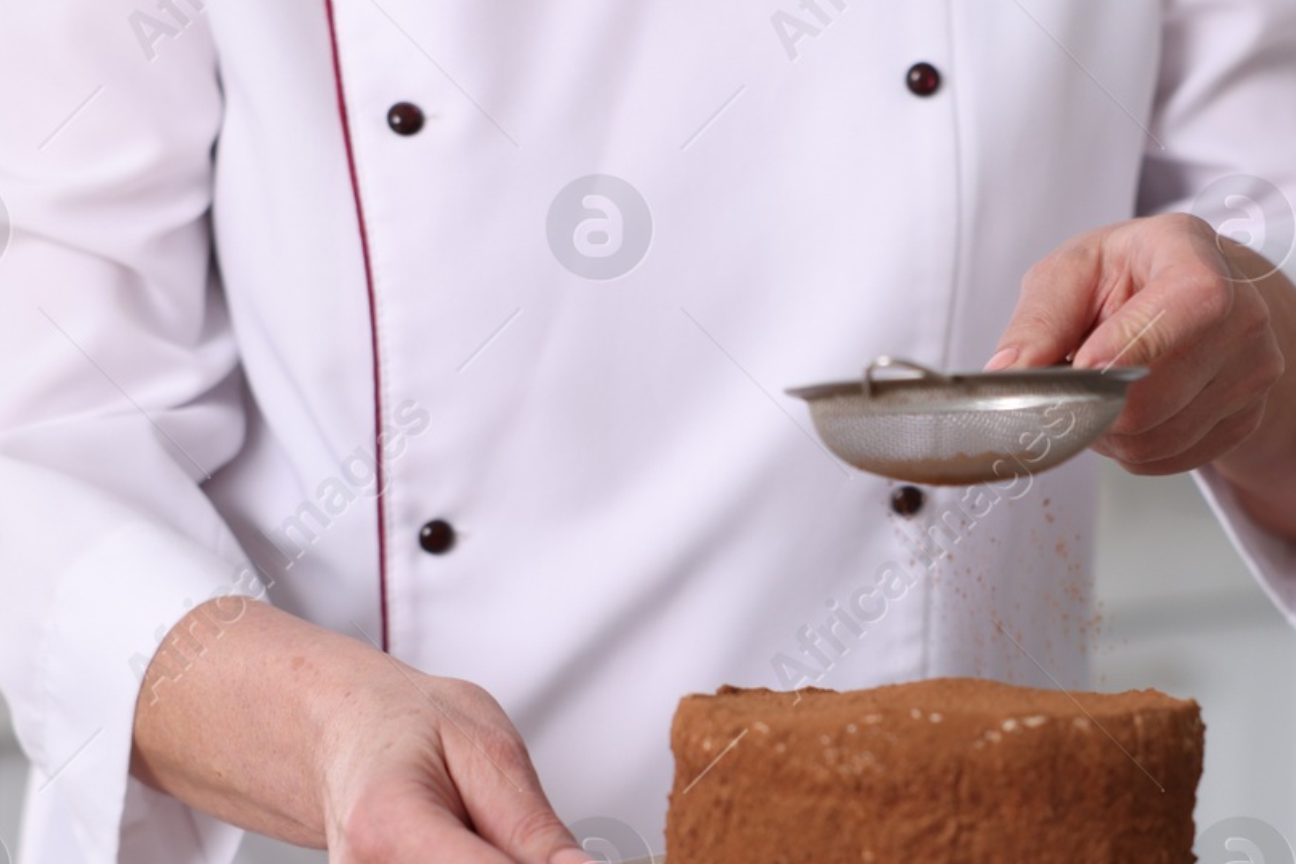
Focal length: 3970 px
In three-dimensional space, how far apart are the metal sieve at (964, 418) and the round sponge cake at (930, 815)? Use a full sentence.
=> The metal sieve at (964, 418) and the round sponge cake at (930, 815) are 0.13 m apart.
